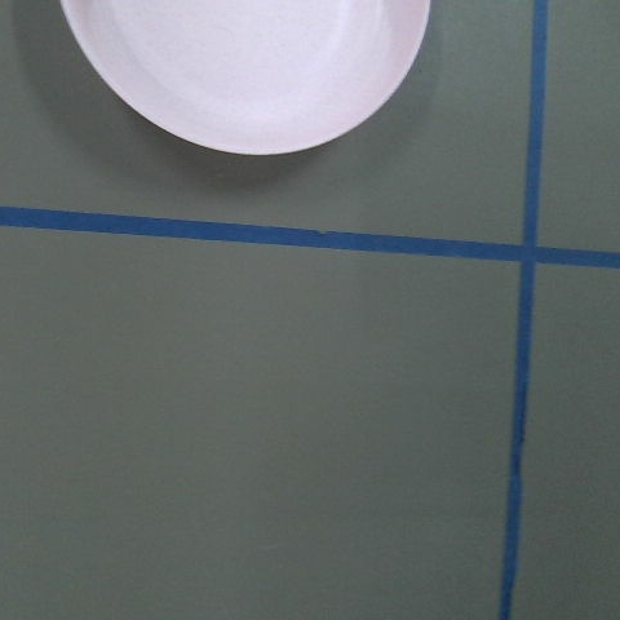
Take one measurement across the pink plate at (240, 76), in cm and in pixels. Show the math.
Physical size ≈ 15.5 cm
Edges: (103, 77), (403, 77)
Apparent size = 403 - 103 = 300 px
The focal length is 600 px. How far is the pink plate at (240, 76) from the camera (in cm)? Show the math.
Distance = focal length * physical size / apparent size = 600 * 15.5 / 300 = 31.0 cm
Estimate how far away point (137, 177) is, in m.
0.321
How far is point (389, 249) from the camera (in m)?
0.350
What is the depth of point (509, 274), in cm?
36.5
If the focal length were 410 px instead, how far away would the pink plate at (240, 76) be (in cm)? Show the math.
Distance = focal length * physical size / apparent size = 410 * 15.5 / 300 = 21.2 cm
